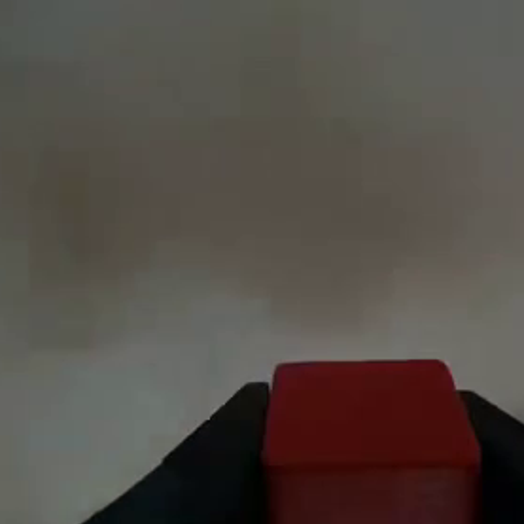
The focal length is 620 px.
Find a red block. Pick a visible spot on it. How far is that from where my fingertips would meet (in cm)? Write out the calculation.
Where the fingertips would meet: pixel (364, 414), depth ~ 10.9 cm
Red block: pixel (369, 441), depth ~ 7.9 cm
Forward = object depth - fingertip depth = 7.9 - 10.9 = -3.0 cm
Right of the fingertips ~ -0.2 cm
Down from the fingertips ~ -0.2 cm
Total distance = sqrt(forward**2 + right**2 + down**2) = sqrt((-3.0)**2 + (-0.2)**2 + (-0.2)**2) = 3.0 cm
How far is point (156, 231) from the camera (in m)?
0.132
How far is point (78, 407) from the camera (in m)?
0.147
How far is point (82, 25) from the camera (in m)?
0.116
